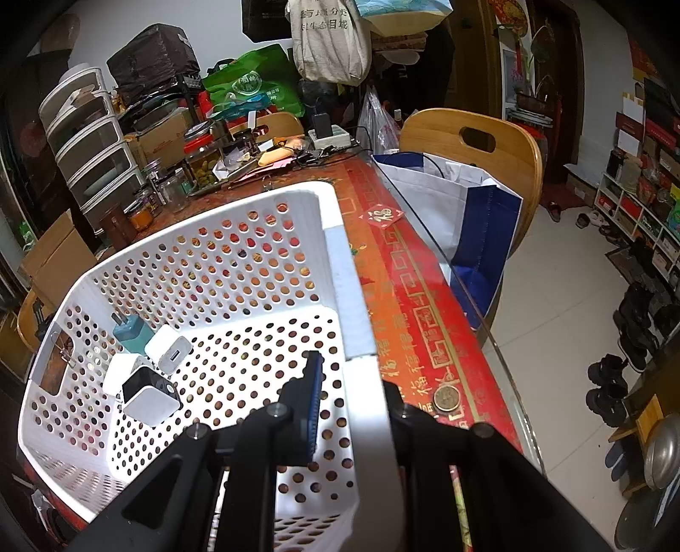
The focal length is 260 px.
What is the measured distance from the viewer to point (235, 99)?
2.746ft

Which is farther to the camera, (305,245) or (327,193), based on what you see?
(305,245)

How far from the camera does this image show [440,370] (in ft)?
0.650

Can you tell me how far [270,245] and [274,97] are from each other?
106.9 centimetres

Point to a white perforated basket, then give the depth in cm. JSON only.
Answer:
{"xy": [264, 255], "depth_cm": 20.2}

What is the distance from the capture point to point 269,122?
0.891 metres

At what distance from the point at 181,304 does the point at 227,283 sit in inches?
2.50

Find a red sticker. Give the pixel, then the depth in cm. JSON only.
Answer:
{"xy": [379, 215], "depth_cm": 36.5}

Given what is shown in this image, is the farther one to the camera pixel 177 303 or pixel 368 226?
pixel 368 226

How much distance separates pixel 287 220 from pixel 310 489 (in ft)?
0.659

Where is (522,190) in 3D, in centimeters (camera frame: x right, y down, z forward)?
(33.1, -17.9, 35.6)

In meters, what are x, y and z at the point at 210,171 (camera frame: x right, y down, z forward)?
(-0.343, -0.320, 0.589)

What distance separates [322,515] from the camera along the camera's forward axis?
0.130 meters

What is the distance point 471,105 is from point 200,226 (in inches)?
86.78

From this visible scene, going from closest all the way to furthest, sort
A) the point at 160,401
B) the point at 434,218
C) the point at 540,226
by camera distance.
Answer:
the point at 160,401 → the point at 434,218 → the point at 540,226

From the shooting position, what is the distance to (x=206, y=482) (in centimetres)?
5.3

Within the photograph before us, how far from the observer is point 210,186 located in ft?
1.869

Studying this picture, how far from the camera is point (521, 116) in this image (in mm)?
1228

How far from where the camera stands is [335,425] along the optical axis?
174mm
